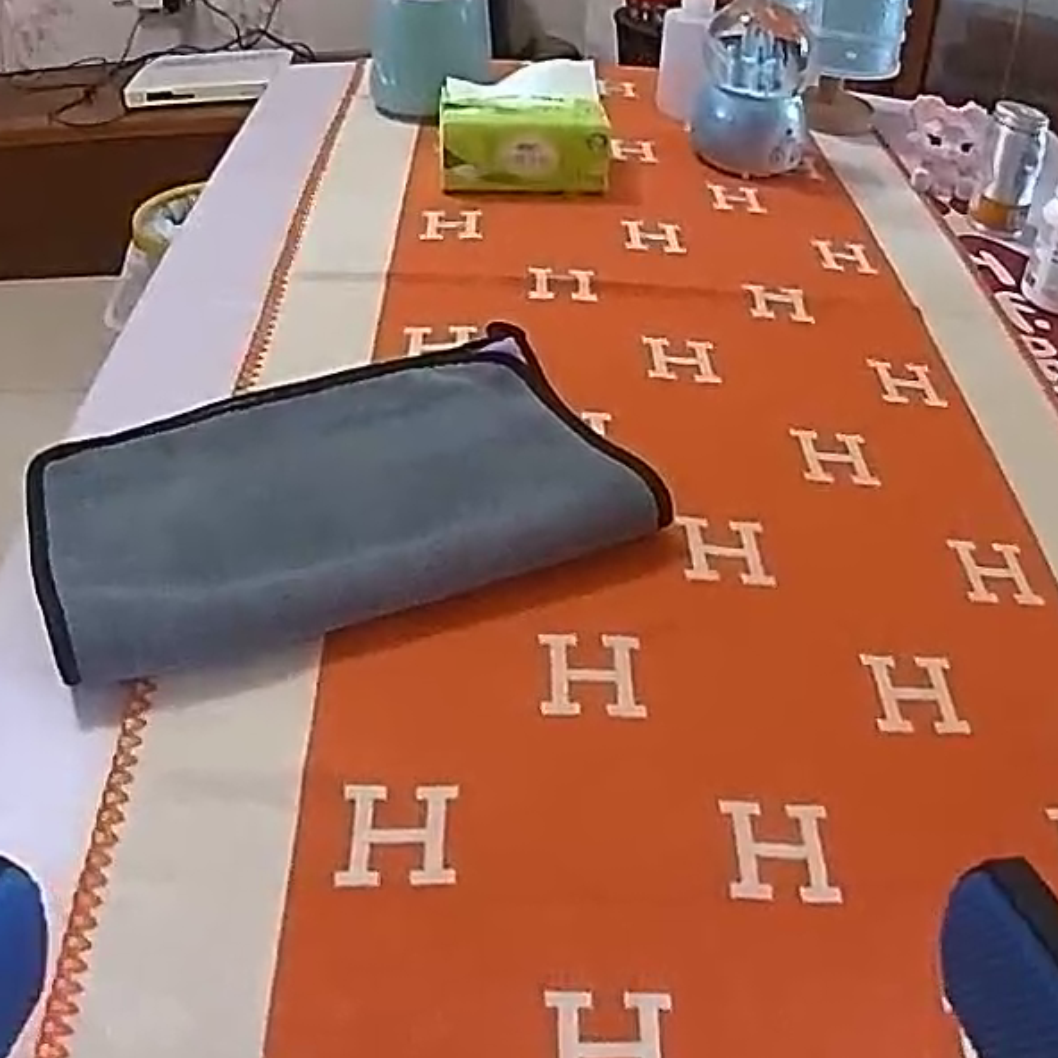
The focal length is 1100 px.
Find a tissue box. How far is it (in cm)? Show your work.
Pixel: (526, 136)
Opposite edges: (438, 127), (610, 127)
Span in the image = 610 - 438 = 172 px
Real span ≈ 13.4 cm
Depth = focal length · real span / span in the image = 1100 · 13.4 / 172 = 85.7 cm
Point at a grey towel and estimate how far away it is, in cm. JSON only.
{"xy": [338, 503], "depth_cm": 54.0}
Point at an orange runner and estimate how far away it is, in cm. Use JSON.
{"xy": [669, 780], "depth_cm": 44.0}
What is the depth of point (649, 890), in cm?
40.2
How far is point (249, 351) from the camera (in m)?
0.67
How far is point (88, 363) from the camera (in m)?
2.03
